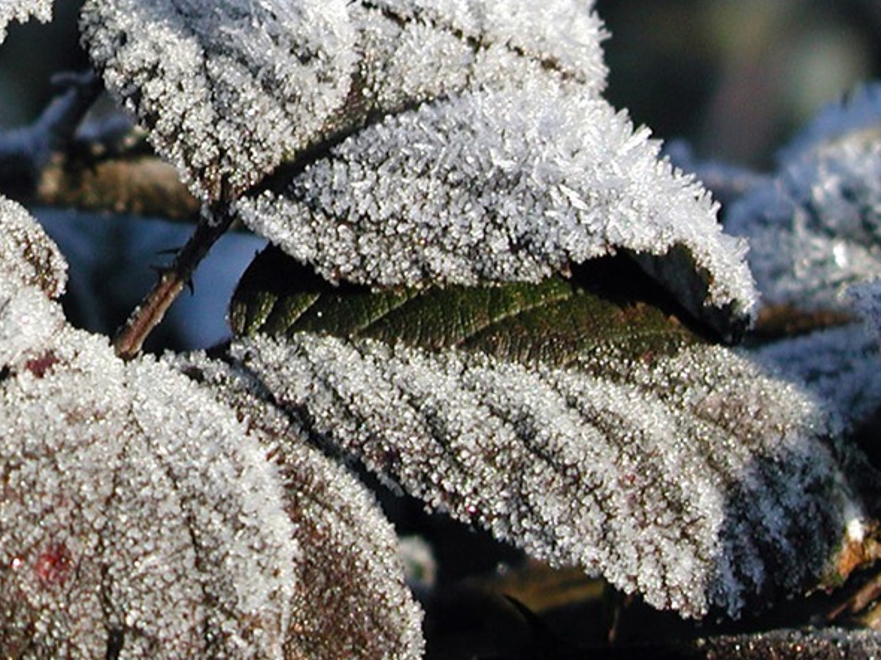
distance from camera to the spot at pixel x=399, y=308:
17.2 cm
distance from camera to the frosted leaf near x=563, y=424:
16.5 cm
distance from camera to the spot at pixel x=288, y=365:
16.9 cm
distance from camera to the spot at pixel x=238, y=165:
16.6 cm
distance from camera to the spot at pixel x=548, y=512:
16.2 cm
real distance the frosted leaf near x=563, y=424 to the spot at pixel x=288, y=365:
1.9 cm
